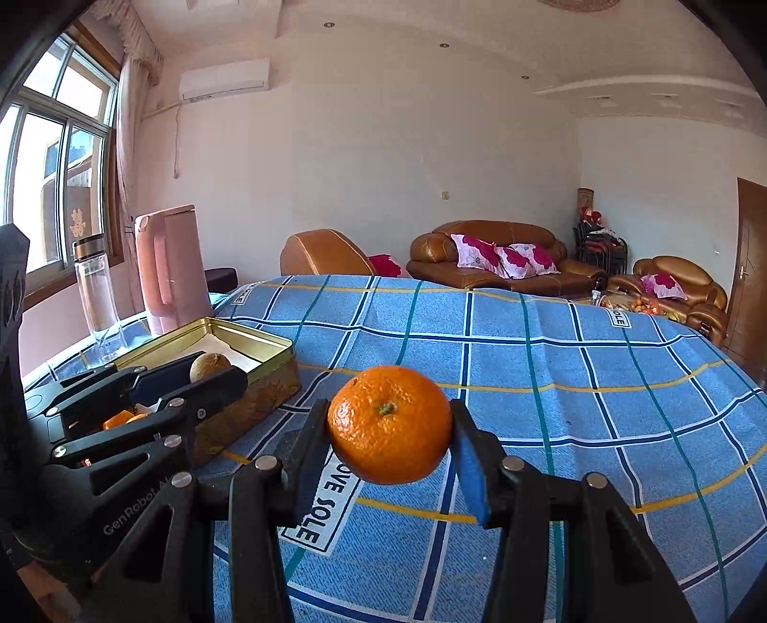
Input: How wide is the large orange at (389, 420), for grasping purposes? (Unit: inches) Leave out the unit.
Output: 1.7
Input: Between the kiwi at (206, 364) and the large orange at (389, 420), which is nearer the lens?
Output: large orange
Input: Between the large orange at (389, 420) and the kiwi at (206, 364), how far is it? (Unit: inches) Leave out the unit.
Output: 4.3
